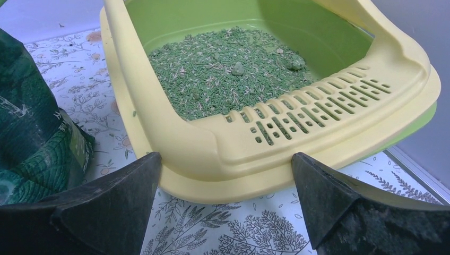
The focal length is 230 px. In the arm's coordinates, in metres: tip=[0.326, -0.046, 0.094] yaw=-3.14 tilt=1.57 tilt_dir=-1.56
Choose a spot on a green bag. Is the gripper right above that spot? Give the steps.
Green bag: pixel (45, 148)
Going straight down, the gripper lands at: (225, 158)
Error right in the picture ≈ -0.133 m
Error up in the picture ≈ 0.014 m
Picture right, in the arm's axes = (cos(yaw), sin(yaw)) = (cos(-3.14), sin(-3.14)) = (-1.000, -0.002)
Picture up, in the arm's axes = (-sin(yaw), cos(yaw)) = (0.002, -1.000)
Move = error right × picture right + error up × picture up = -0.133 × (-1.000, -0.002) + 0.014 × (0.002, -1.000) = (0.133, -0.014) m
Goal = tip + move = (0.326, -0.046) + (0.133, -0.014) = (0.459, -0.060) m
Distance to move = √(0.133² + (-0.014)²) = 0.134 m
Lined up (within 0.02 m)? 0.134 ≥ 0.02, so no
